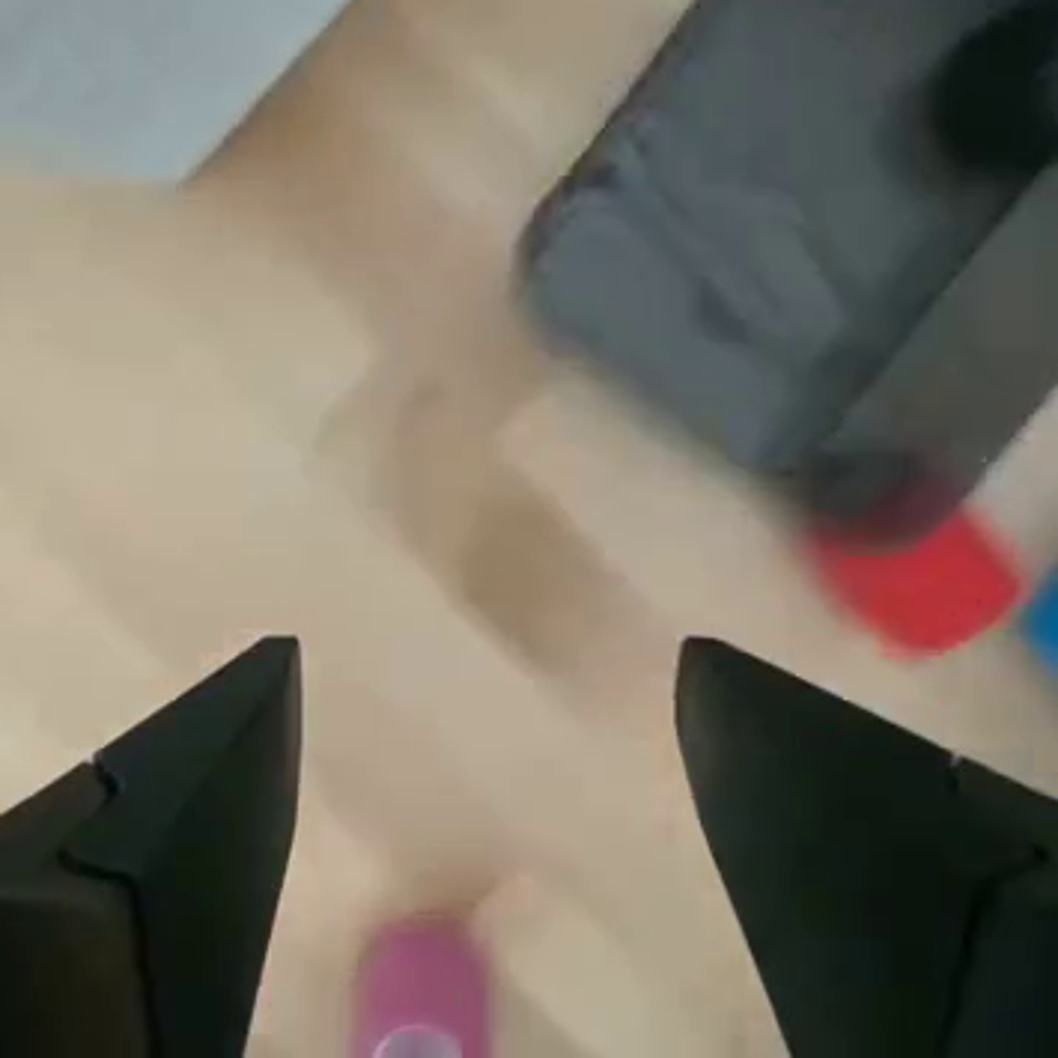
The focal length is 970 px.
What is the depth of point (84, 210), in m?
0.331
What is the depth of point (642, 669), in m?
0.344
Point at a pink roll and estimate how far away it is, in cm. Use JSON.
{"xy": [421, 984], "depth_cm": 33.0}
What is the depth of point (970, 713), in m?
0.342
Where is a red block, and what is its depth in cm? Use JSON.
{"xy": [922, 570], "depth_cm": 30.6}
